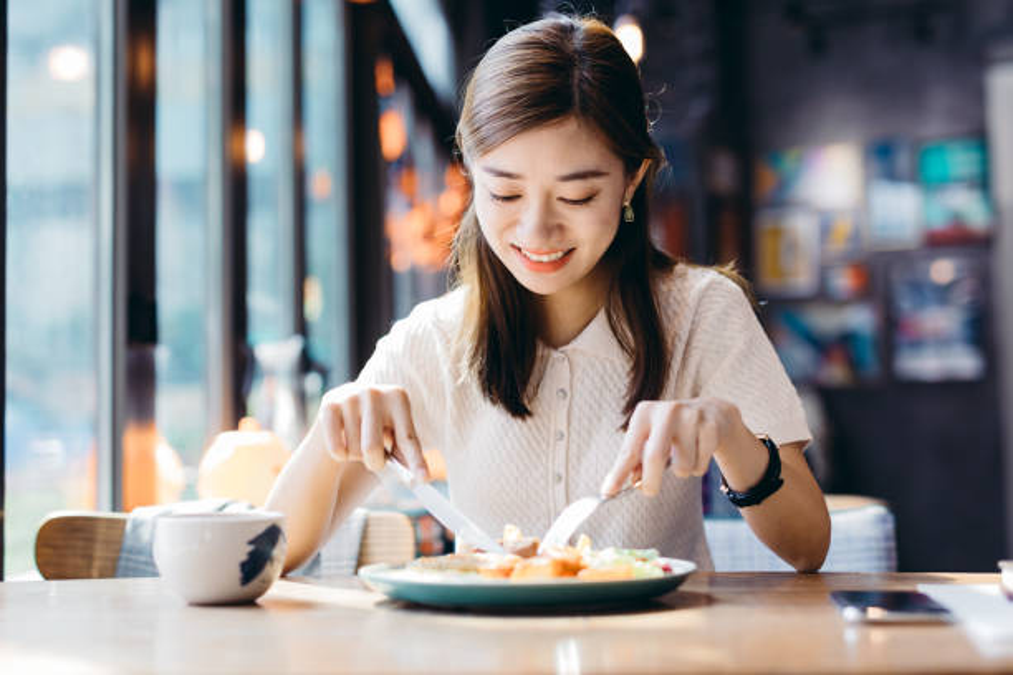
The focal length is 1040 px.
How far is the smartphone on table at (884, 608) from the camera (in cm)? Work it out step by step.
Opposite edges: (836, 607), (944, 607)
Physical size ≈ 8.3 cm
Size in the image = 944 − 836 = 108 px
Depth = focal length × physical size ÷ size in the image = 1040 × 8.3 ÷ 108 = 79.9 cm
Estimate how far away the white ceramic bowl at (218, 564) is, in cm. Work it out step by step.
Opposite edges: (152, 553), (285, 553)
Physical size ≈ 12.1 cm
Size in the image = 285 − 152 = 133 px
Depth = focal length × physical size ÷ size in the image = 1040 × 12.1 ÷ 133 = 94.6 cm
